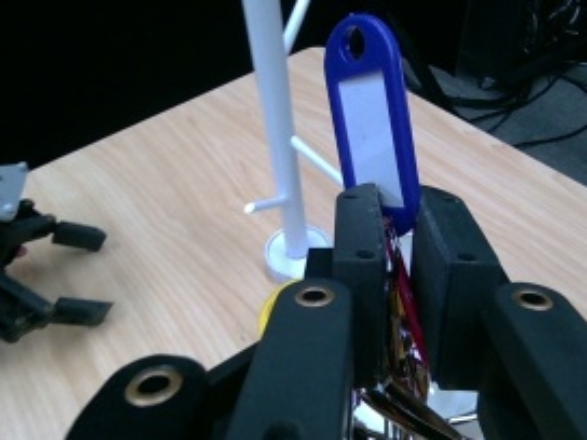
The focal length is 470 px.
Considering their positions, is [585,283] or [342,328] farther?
[585,283]

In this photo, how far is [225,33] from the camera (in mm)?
1104

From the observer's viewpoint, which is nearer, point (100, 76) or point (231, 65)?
point (100, 76)

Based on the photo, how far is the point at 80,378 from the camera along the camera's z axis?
1.239 feet

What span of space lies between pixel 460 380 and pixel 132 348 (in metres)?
0.35

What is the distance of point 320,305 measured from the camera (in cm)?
7.0

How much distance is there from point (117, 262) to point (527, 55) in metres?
1.61

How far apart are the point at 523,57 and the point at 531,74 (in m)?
0.07

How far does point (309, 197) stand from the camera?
481 millimetres

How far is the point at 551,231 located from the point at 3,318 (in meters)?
0.44

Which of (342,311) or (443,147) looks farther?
(443,147)

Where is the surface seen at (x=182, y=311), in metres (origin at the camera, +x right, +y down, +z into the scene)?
(-0.090, 0.076, 0.406)

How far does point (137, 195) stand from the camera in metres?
0.51

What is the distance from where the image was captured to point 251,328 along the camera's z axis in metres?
0.39

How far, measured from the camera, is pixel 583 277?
0.37m

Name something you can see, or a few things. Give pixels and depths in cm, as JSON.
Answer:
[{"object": "blue tag", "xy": [372, 126], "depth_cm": 11.4}]

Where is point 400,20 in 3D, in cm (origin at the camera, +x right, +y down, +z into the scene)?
(36.6, -68.4, 155.3)

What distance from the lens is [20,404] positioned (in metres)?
0.37
